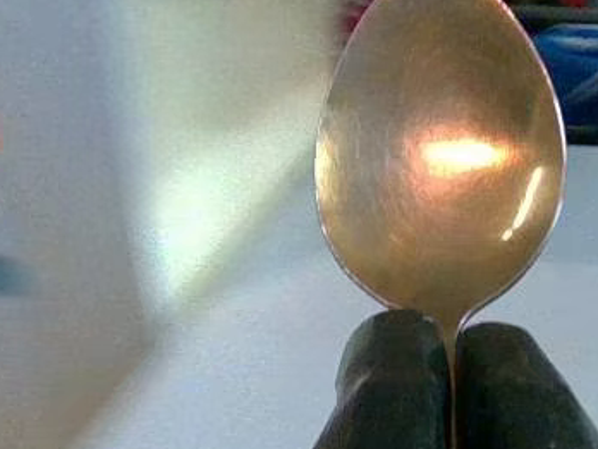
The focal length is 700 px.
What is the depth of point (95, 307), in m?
0.412
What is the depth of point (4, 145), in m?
0.368
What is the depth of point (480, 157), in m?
0.117
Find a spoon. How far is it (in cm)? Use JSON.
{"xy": [440, 147], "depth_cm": 11.7}
